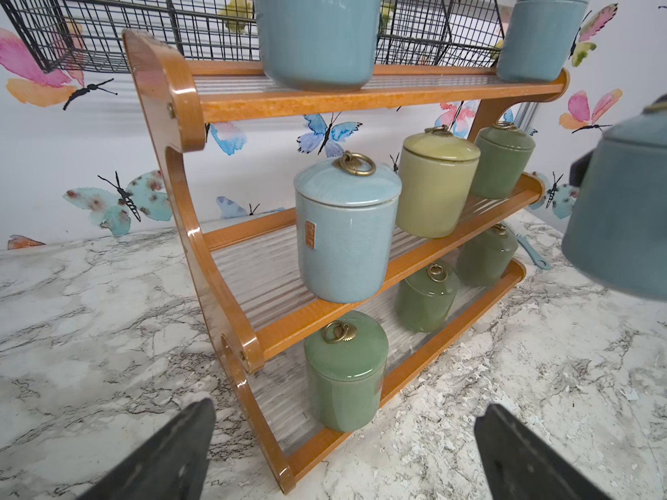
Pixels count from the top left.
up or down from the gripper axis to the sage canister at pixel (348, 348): down
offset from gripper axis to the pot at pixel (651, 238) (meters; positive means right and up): [0.153, 0.032]
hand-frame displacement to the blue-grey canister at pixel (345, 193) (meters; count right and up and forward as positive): [0.002, 0.040, 0.113]
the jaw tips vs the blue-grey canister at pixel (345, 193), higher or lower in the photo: lower
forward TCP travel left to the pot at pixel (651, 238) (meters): 0.065
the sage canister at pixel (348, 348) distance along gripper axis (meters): 0.126
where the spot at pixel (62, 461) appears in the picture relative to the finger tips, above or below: below
